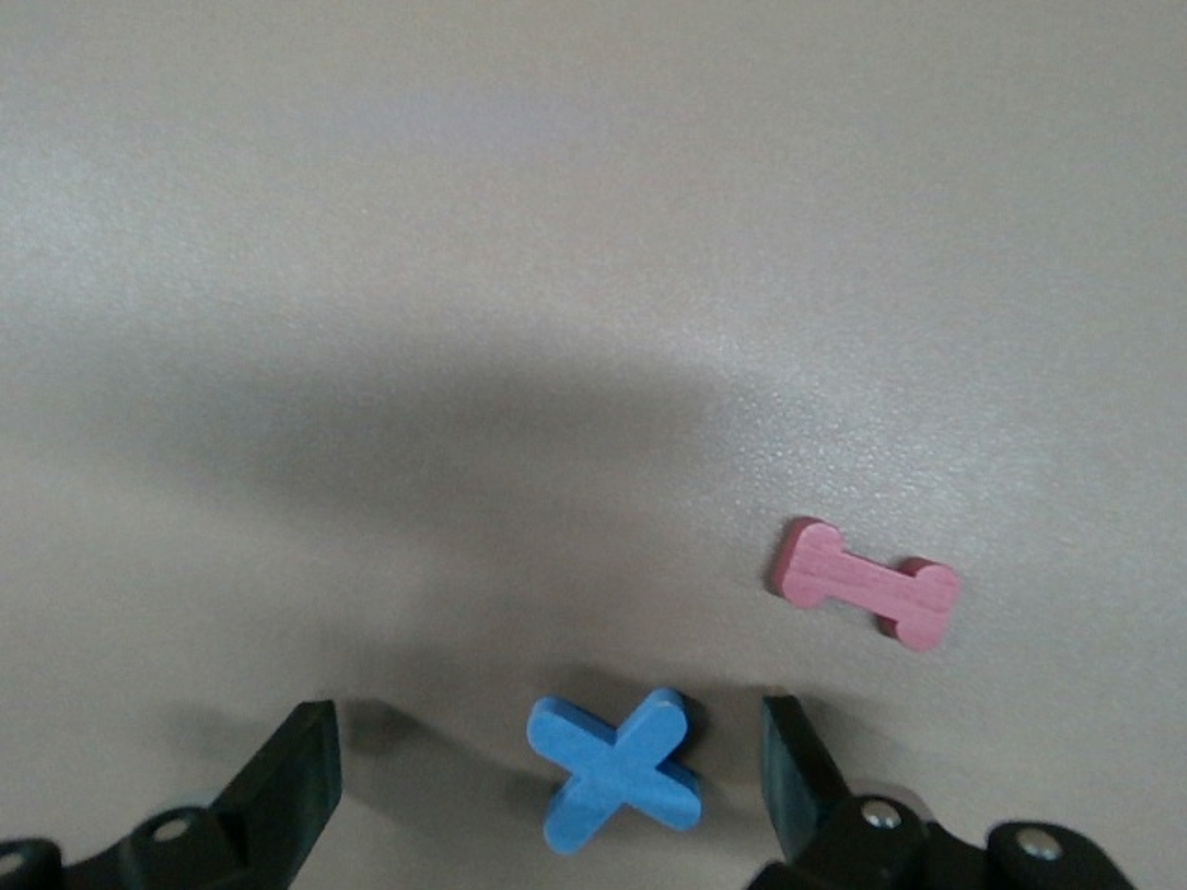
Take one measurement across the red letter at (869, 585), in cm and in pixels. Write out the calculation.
True size ~ 3.6 cm
Edge pixels: (775, 551), (951, 615)
Size in pixels = sqrt((951 - 775)**2 + (615 - 551)**2) = 187 px
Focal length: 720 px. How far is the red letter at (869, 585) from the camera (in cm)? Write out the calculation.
Distance from the camera = focal length * true size / size in pixels = 720 * 3.6 / 187 = 13.9 cm
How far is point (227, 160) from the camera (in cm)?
14.7
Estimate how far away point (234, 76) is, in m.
0.15
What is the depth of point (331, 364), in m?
0.15
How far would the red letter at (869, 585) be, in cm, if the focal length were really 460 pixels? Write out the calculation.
Distance from the camera = focal length * true size / size in pixels = 460 * 3.6 / 187 = 8.9 cm
